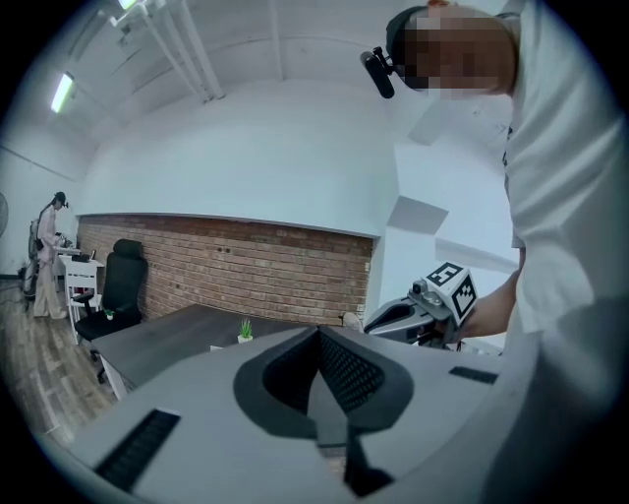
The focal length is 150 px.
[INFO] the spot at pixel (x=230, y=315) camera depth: 919 millimetres
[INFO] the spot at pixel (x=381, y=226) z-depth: 945 millimetres
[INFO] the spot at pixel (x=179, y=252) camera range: 1014 millimetres
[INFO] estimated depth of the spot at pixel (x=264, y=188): 929 millimetres
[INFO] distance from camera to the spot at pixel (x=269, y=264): 1042 millimetres
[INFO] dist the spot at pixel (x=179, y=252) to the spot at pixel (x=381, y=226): 1622 millimetres
